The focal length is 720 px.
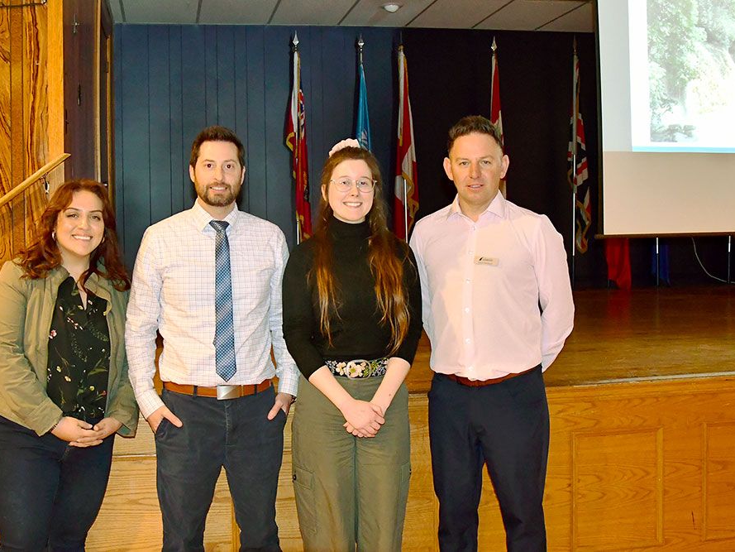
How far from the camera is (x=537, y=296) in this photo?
2228mm

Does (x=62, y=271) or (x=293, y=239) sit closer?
(x=62, y=271)

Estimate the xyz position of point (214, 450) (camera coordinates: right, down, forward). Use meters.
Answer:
(-0.43, 0.49, 2.03)

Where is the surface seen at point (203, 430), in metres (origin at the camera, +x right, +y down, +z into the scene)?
(-0.46, 0.43, 2.03)

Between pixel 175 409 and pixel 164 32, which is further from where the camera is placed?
pixel 164 32

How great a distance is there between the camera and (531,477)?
2.11 metres

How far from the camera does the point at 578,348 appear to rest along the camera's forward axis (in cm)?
364

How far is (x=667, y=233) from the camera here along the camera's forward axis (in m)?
4.01

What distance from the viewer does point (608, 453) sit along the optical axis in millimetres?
2838

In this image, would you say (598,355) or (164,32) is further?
(164,32)

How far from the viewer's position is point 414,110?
24.0 ft

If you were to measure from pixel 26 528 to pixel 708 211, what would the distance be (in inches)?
145

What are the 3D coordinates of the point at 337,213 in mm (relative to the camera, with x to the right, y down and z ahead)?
(-82, -172, 1996)

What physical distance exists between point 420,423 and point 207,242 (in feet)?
3.79

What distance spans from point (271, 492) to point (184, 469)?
0.86ft

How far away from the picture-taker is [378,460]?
197cm

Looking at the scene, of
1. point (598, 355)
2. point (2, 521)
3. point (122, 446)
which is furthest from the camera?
point (598, 355)

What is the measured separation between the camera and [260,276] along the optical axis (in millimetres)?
2122

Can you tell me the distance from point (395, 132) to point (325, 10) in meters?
1.36

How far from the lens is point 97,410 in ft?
6.75

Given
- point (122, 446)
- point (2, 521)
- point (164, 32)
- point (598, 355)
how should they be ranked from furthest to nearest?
1. point (164, 32)
2. point (598, 355)
3. point (122, 446)
4. point (2, 521)

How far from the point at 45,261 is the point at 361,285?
0.88 meters

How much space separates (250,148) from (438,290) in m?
5.15
